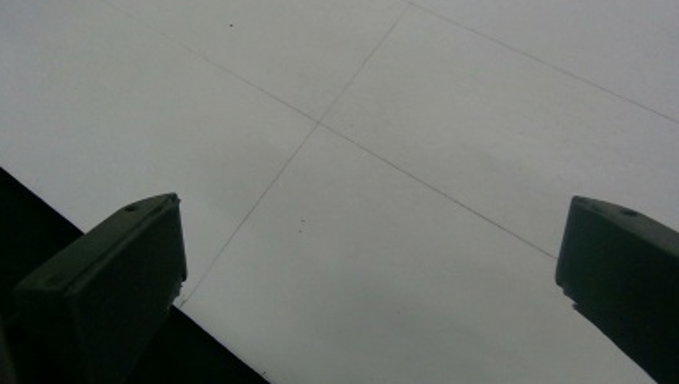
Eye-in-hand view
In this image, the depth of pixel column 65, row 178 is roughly 19.2cm.
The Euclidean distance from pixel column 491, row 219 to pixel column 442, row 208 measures 2.3cm.
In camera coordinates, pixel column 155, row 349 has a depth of 16.4cm.
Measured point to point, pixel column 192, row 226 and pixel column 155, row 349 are 5.6cm apart.
